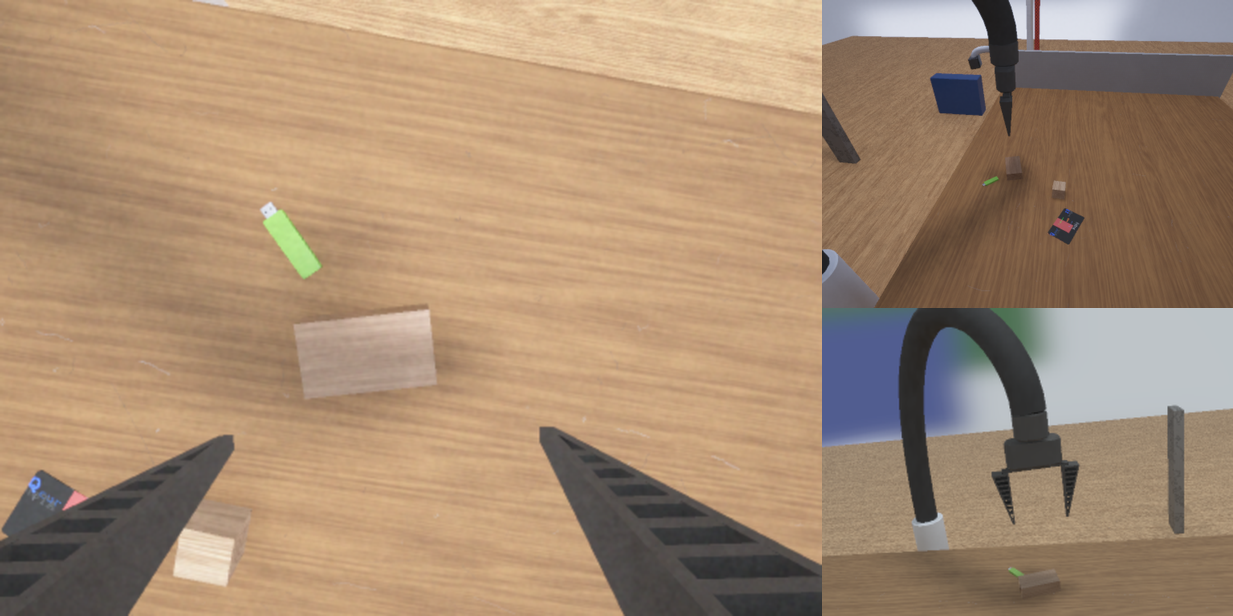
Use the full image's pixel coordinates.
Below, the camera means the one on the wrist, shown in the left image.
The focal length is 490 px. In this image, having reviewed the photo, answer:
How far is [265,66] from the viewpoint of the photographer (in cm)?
27.7

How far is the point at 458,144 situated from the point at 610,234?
105mm

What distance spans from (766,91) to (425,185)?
875 millimetres

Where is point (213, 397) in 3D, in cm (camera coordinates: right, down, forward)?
(-12.4, 5.6, 30.8)

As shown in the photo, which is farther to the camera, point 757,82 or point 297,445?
point 757,82

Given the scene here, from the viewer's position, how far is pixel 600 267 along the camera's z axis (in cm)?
29.3

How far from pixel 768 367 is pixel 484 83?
0.24 m

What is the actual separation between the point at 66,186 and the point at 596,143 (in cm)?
31.1

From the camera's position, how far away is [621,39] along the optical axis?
2.729 feet

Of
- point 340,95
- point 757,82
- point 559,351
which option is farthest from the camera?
point 757,82

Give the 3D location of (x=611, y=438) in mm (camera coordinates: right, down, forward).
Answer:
(128, 83, 310)

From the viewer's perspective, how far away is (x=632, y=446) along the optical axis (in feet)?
1.02

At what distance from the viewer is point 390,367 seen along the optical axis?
0.916 ft

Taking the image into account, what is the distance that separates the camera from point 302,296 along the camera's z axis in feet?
0.98

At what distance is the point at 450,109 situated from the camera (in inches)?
11.03

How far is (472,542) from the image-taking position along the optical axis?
0.32 metres

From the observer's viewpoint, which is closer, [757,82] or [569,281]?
[569,281]
